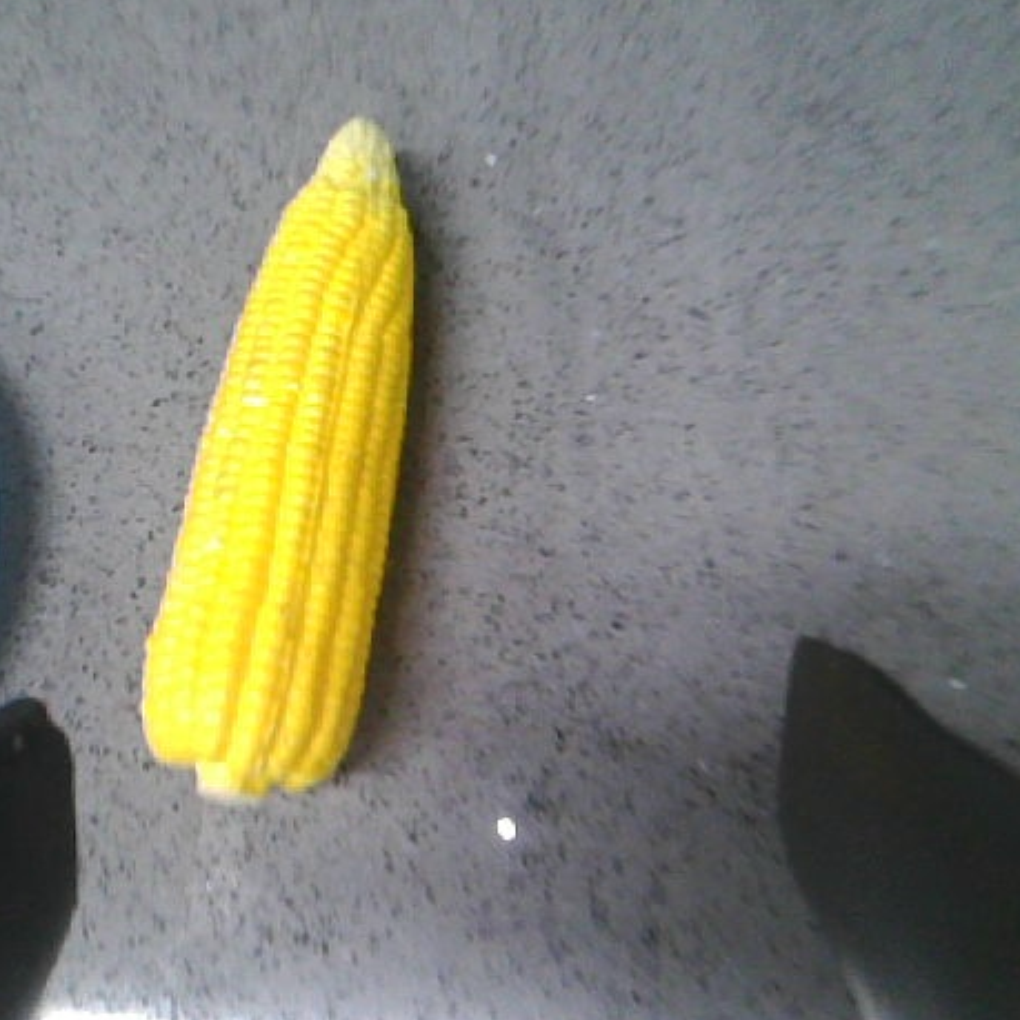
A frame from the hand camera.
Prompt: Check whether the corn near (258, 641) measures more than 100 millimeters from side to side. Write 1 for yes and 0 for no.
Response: 0

